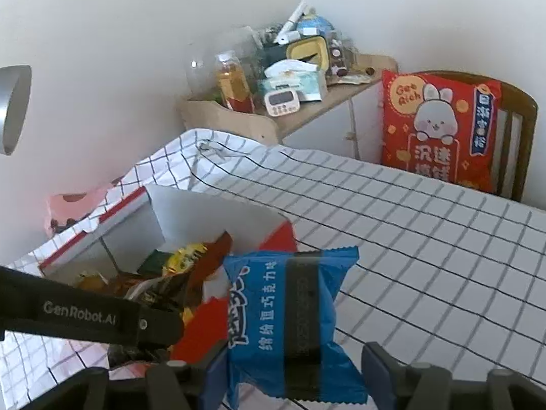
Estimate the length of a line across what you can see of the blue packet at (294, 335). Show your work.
Real span ≈ 5.7 cm
Endpoints: (291, 253), (298, 399)
Span in the image = √((298 − 291)² + (399 − 253)²) = 146 px
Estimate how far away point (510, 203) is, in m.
0.511
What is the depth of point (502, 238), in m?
0.459
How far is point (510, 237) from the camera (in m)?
0.458
